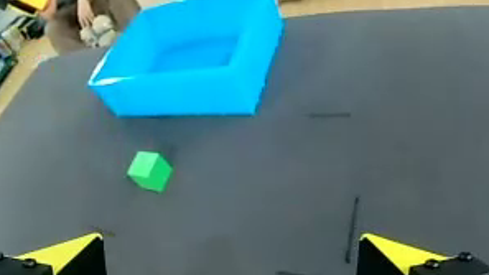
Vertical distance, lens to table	268 millimetres
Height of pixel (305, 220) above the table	0 millimetres
